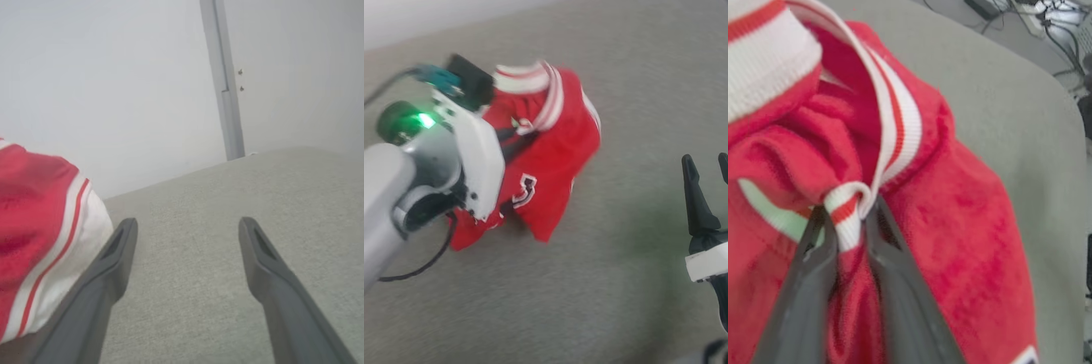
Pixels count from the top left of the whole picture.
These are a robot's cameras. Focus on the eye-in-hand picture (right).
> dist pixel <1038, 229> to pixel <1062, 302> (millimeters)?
About 73 mm.
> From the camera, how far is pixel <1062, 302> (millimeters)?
Somewhere near 344 mm.
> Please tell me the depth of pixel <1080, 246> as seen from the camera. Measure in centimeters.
About 39.4 cm.
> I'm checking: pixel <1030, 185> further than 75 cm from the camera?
No
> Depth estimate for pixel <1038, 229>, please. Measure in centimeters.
37.7 cm from the camera.
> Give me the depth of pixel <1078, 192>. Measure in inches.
I'd say 17.1 in.
